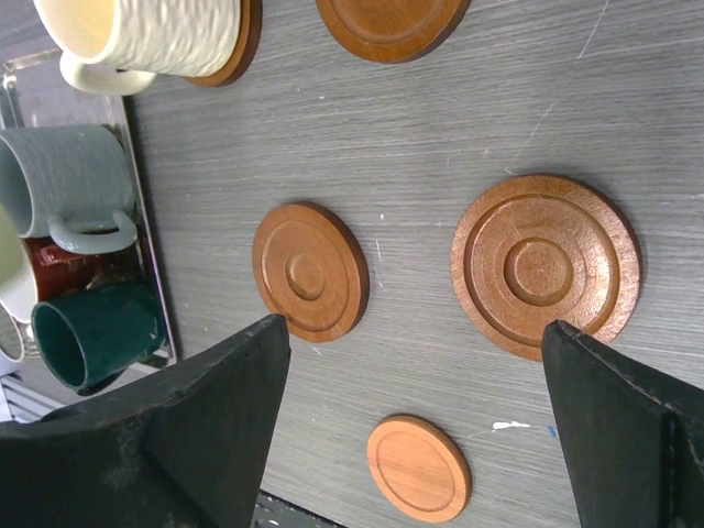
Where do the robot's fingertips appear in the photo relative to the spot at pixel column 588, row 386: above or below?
Above.

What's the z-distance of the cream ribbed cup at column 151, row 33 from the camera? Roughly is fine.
28 centimetres.

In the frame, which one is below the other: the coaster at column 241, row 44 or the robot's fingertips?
The robot's fingertips.

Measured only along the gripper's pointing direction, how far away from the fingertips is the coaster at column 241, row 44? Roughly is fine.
25 centimetres.

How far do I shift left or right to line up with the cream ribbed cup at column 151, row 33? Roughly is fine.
Left: 16 centimetres.

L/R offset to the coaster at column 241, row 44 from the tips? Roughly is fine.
Left: 13 centimetres.

